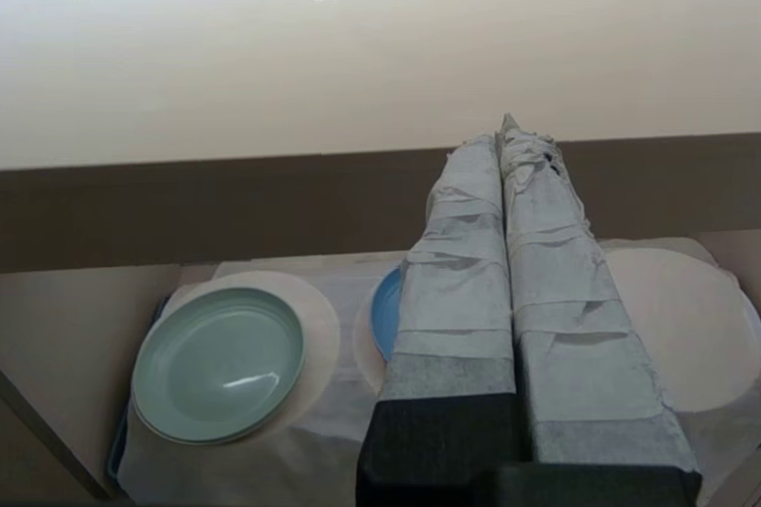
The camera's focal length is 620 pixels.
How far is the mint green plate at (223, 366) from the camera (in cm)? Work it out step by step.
Actual size ≈ 18.7 cm
Edges: (136, 366), (301, 366)
Size in the image = 301 − 136 = 165 px
Distance = focal length × actual size / size in the image = 620 × 18.7 / 165 = 70.3 cm
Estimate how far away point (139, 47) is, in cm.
46.3
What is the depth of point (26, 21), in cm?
49.6
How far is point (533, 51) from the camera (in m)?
0.453
